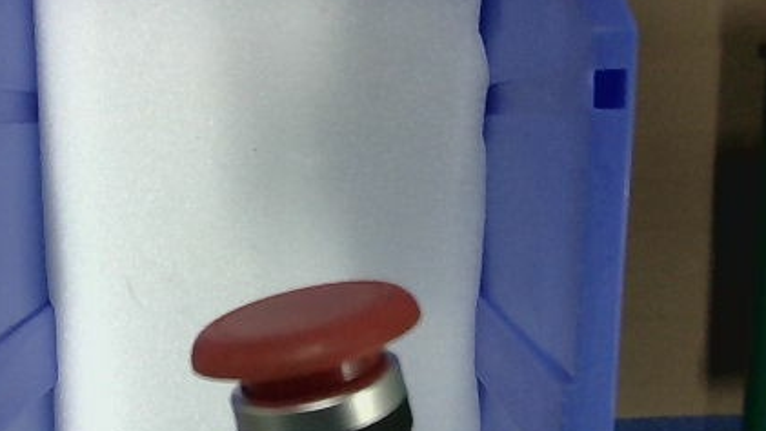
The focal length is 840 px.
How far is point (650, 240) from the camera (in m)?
0.365
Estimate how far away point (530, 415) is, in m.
0.263
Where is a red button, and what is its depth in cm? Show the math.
Position in the image: (310, 342)
Endpoints: (194, 369), (416, 319)
Apparent size = √((416 - 194)² + (369 - 319)²) = 228 px
Actual size ≈ 4.1 cm
Depth = focal length · actual size / apparent size = 840 · 4.1 / 228 = 15.1 cm
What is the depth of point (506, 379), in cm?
28.8
